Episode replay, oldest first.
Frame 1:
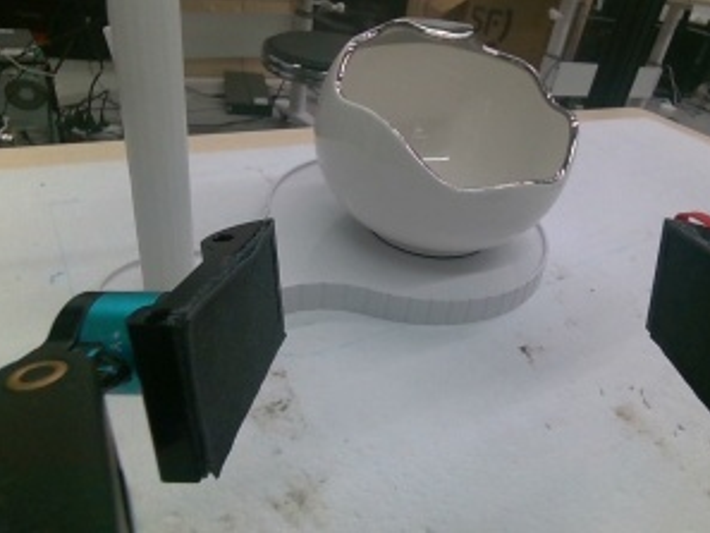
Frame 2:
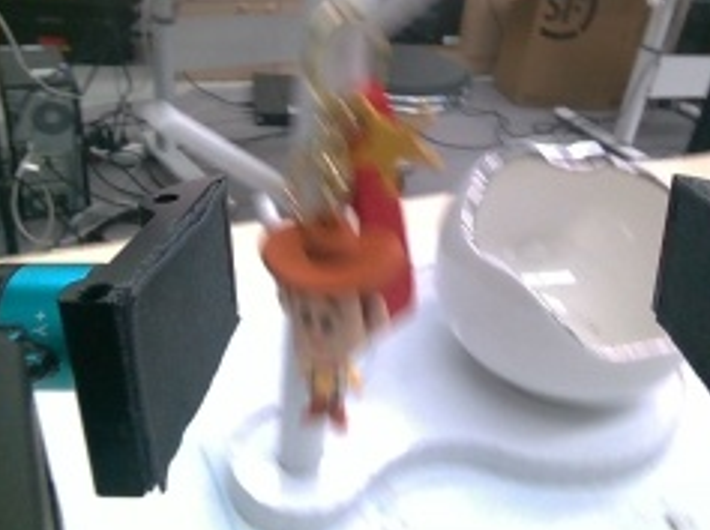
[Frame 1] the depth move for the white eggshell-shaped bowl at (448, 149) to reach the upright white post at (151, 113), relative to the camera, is closer
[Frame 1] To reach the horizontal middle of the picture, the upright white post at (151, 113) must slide right.
